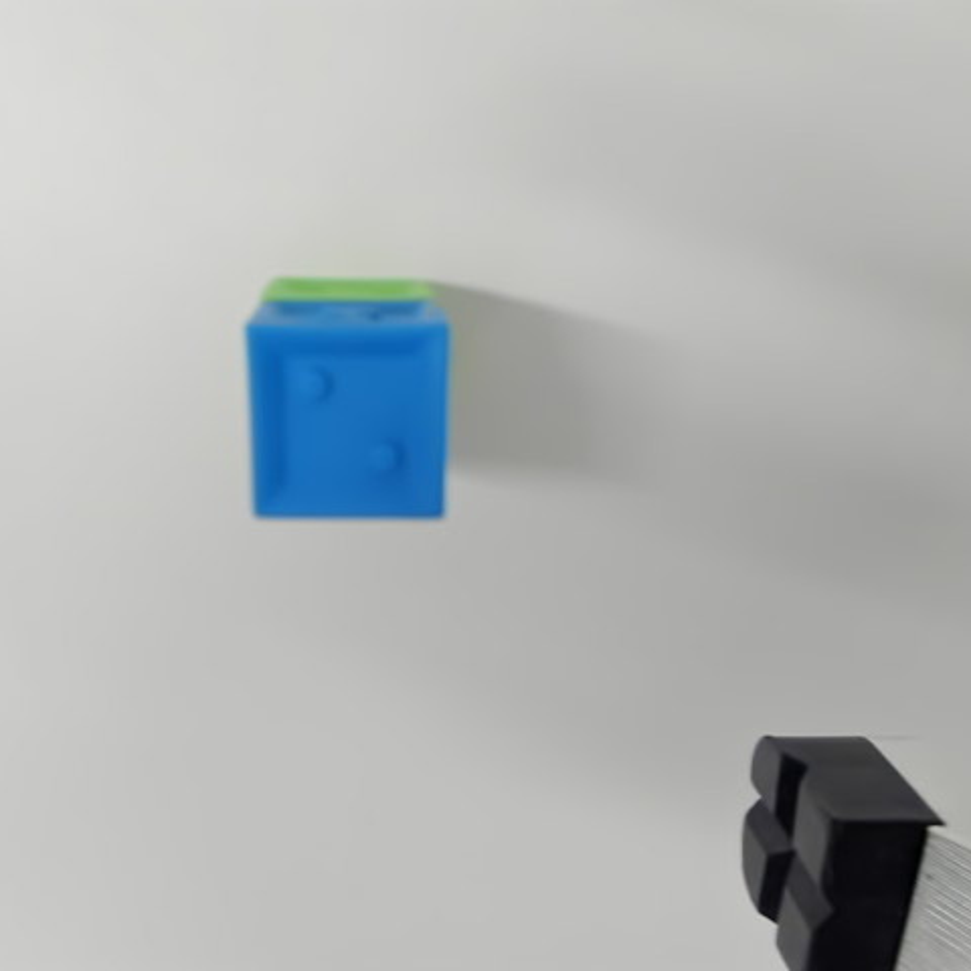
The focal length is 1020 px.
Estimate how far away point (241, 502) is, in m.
0.382
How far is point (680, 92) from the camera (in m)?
0.341
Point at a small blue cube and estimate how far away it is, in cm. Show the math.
Location: (344, 352)
Opposite edges: (251, 398), (446, 398)
Apparent span = 446 − 251 = 195 px
True span ≈ 5.1 cm
Distance from the camera = focal length × true span ÷ apparent span = 1020 × 5.1 ÷ 195 = 26.7 cm
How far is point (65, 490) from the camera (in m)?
0.380
